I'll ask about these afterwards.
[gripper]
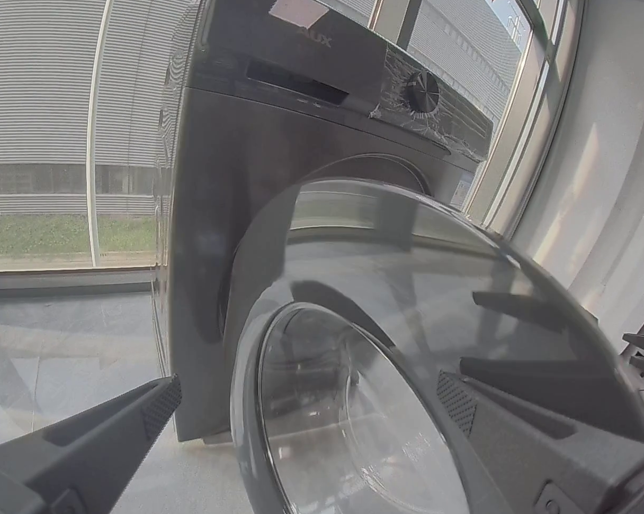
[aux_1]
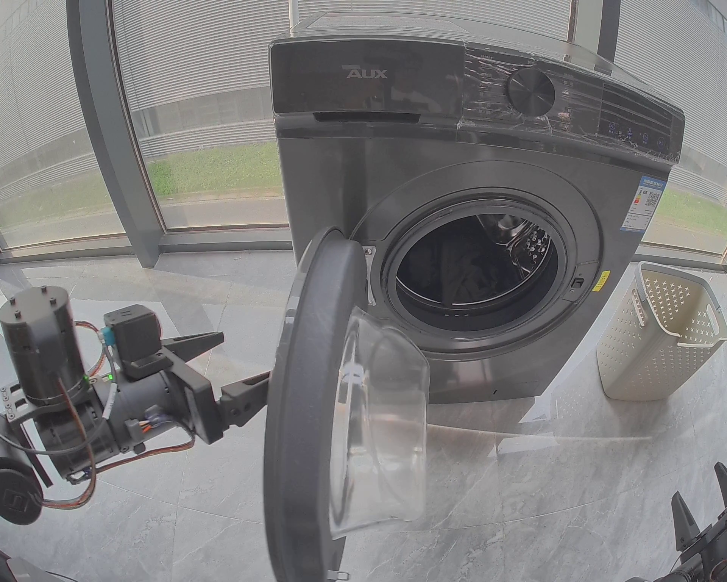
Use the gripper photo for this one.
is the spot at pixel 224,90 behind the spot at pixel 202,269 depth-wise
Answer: No.
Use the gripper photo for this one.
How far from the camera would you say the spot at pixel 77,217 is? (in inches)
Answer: 26.2 in.
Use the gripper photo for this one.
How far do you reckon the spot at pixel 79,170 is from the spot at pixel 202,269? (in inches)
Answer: 27.5 in.
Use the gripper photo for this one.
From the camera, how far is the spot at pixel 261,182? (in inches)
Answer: 11.4 in.
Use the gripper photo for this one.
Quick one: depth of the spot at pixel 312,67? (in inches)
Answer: 9.3 in.
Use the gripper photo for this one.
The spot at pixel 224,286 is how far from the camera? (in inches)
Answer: 13.4 in.
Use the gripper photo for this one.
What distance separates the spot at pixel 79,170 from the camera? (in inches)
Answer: 23.9 in.
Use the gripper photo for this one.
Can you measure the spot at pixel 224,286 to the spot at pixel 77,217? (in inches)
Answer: 29.0 in.
